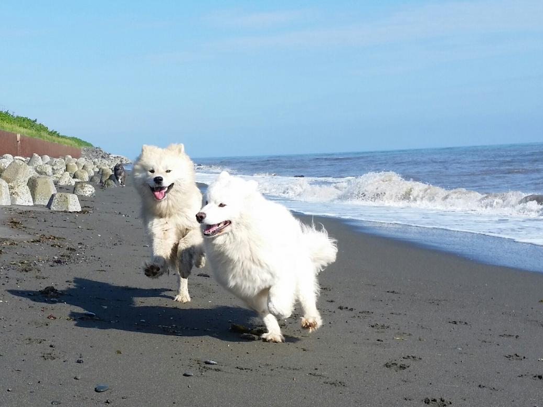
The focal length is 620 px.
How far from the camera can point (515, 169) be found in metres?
28.4

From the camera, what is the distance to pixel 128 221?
1147cm

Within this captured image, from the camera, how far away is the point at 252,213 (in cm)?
472

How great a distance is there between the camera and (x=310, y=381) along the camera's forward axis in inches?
148

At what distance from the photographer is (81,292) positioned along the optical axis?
5.97 metres

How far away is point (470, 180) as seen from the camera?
24.7 meters

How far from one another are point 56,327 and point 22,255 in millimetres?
2591

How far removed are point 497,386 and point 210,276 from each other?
4.18 meters

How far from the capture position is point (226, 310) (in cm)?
585

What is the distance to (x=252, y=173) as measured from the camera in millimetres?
40881

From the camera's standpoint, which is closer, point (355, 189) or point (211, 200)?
point (211, 200)

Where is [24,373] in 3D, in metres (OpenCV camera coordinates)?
(-1.40, 0.96, 3.49)

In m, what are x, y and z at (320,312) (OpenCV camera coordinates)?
(0.46, 1.02, 5.75)

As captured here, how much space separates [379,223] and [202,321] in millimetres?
8422

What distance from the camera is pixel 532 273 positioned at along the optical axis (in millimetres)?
7532

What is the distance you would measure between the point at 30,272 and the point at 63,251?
1243 mm

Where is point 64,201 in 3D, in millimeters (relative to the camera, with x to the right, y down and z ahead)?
(-3819, -34, 11401)

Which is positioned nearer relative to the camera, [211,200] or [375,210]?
[211,200]

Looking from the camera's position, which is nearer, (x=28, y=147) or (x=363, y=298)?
(x=363, y=298)

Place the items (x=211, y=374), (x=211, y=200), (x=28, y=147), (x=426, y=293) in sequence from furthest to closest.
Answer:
(x=28, y=147) > (x=426, y=293) > (x=211, y=200) > (x=211, y=374)

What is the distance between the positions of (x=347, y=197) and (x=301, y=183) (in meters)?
4.77

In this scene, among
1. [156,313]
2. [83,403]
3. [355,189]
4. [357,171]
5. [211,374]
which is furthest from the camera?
[357,171]

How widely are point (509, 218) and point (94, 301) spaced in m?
10.1
